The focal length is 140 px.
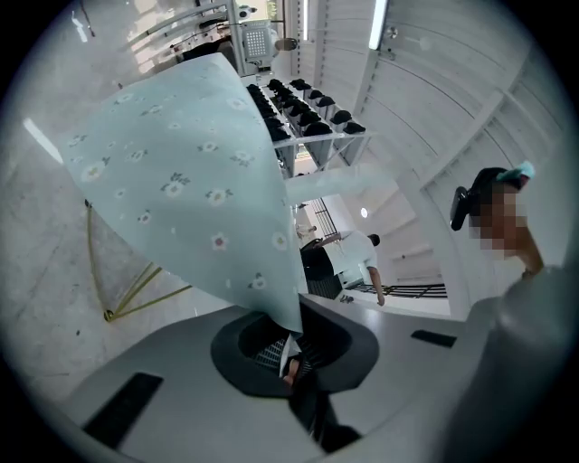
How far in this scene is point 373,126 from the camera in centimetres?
205.5

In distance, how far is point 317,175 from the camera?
1.52 m

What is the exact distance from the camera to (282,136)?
1078 mm

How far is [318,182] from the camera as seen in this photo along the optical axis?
150.6 cm

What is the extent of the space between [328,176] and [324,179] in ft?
0.24

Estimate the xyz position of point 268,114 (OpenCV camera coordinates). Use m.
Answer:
(-0.216, -1.238, 1.229)

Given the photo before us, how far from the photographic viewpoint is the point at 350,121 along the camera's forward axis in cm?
127.3

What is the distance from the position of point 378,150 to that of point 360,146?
0.93 m

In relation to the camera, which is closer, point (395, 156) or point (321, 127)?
point (321, 127)

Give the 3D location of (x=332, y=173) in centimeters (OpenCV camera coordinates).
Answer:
(53.4, -65.9, 153.8)

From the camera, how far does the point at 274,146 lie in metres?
1.09

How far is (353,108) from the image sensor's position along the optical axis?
209.4 centimetres

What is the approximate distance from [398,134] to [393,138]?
0.14 meters

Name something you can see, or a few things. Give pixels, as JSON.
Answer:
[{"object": "tablecloth", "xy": [180, 180]}]

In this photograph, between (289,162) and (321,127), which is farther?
(289,162)

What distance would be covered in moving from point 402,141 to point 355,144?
108.2cm

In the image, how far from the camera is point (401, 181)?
67.45 inches
